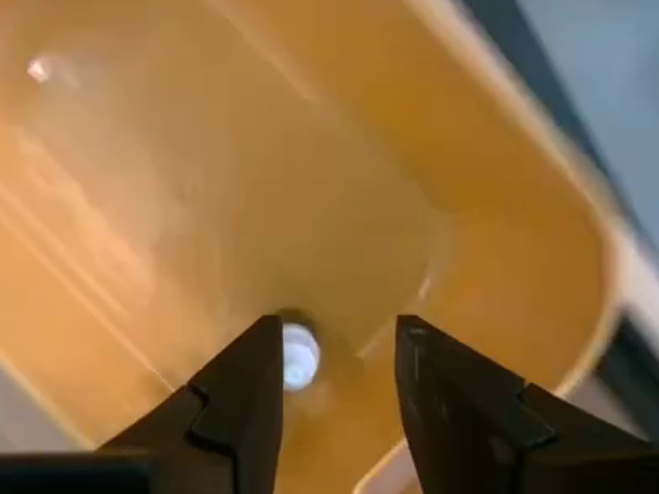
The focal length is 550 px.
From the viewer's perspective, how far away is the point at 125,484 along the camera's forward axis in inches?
1.36

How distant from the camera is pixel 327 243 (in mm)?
201

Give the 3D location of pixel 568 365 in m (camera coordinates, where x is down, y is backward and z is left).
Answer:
(0.034, -0.162, -0.068)

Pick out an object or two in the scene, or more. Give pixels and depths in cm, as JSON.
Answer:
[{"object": "white bottle cap", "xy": [297, 356], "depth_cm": 19.0}]

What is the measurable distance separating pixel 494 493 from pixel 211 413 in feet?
0.12

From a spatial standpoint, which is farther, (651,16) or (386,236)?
(651,16)

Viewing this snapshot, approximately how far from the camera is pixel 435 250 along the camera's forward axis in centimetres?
20.5

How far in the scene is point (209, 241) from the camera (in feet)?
0.65

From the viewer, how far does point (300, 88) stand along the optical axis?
0.20 metres

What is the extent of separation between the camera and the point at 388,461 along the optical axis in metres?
0.20

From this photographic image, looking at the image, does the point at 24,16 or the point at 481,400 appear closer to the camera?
the point at 481,400

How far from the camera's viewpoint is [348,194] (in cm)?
20.1

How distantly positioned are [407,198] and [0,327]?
14.7 cm

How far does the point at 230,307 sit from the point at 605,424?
151mm

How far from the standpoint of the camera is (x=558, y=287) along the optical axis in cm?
17.2

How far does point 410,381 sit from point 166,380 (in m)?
0.13

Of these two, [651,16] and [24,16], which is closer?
[24,16]

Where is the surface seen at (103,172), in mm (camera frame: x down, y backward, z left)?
(-27, -193, 82)
